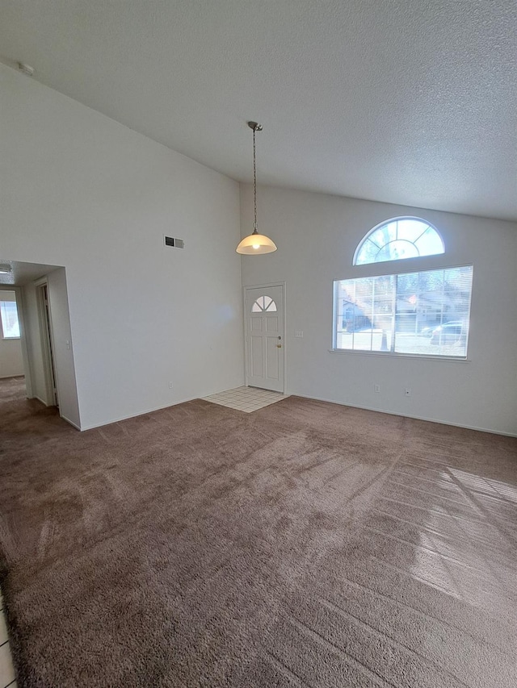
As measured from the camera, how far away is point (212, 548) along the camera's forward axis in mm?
1917

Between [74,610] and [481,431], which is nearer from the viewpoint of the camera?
[74,610]

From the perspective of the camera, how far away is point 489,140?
1884 mm

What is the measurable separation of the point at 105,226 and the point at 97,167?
0.78 meters

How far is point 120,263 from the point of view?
4.22 m

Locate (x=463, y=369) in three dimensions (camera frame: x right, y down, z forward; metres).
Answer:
(2.73, 0.33, 3.76)

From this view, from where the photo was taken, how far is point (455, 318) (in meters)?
3.79

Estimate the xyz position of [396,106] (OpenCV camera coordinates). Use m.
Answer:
(0.94, -1.63, 1.93)

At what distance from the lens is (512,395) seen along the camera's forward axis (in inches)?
137

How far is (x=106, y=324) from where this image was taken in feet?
13.6

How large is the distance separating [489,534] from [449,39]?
298 cm

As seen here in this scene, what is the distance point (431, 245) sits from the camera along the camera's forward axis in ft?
12.8

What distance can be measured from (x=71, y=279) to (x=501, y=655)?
4942 millimetres

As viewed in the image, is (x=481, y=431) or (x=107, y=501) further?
(x=481, y=431)

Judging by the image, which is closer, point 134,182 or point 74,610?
point 74,610

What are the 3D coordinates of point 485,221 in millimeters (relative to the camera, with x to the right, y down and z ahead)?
(2787, -1511, 3473)

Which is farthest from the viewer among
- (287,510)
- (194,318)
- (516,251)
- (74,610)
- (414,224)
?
(194,318)

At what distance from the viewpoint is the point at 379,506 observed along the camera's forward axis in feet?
7.53

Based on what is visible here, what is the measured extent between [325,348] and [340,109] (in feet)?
11.3

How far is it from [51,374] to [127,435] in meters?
2.41

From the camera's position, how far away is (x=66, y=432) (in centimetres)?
394

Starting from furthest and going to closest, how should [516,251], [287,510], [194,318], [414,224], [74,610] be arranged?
[194,318], [414,224], [516,251], [287,510], [74,610]

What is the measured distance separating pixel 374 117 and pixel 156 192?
11.8ft
